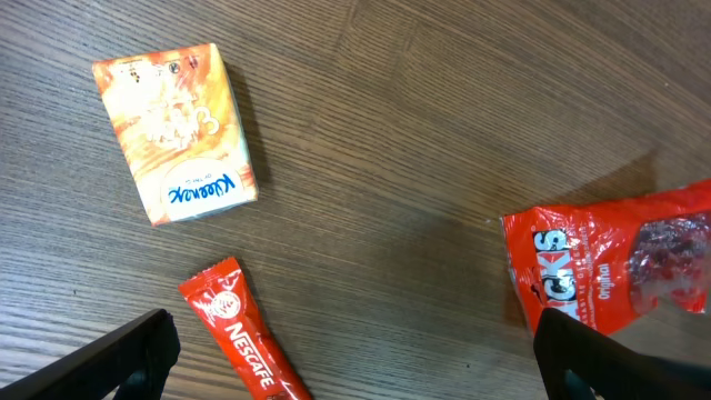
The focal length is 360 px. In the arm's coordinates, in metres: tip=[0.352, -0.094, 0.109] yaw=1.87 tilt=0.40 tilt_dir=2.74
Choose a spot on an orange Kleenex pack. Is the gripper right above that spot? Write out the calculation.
Orange Kleenex pack: pixel (163, 89)
Spot straight below the gripper: (300, 227)
Offset right in the image: about -0.061 m
Offset up in the image: about 0.072 m
Image right, in the arm's axes = (cos(yaw), sin(yaw)) = (cos(1.87), sin(1.87)) = (-0.295, 0.956)
Image up, in the arm's axes = (-sin(yaw), cos(yaw)) = (-0.956, -0.295)
Move = offset right * image right + offset up * image up = -0.061 * (-0.295, 0.956) + 0.072 * (-0.956, -0.295) = (-0.051, -0.080) m
Goal = tip + move = (0.352, -0.094) + (-0.051, -0.080) = (0.301, -0.174) m
Length of the move = sqrt((-0.051)^2 + (-0.080)^2) = 0.095 m
Lined up (within 0.02 m)? 0.095 >= 0.02, so no
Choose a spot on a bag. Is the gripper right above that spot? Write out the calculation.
Bag: pixel (608, 255)
Spot straight below the gripper: (300, 227)
Offset right in the image: about 0.192 m
Offset up in the image: about -0.019 m
Image right, in the arm's axes = (cos(yaw), sin(yaw)) = (cos(1.87), sin(1.87)) = (-0.295, 0.956)
Image up, in the arm's axes = (-sin(yaw), cos(yaw)) = (-0.956, -0.295)
Move = offset right * image right + offset up * image up = 0.192 * (-0.295, 0.956) + (-0.019) * (-0.956, -0.295) = (-0.038, 0.189) m
Goal = tip + move = (0.352, -0.094) + (-0.038, 0.189) = (0.314, 0.095) m
Length of the move = sqrt((-0.038)^2 + 0.189^2) = 0.193 m
Lined up (within 0.02 m)? 0.193 >= 0.02, so no
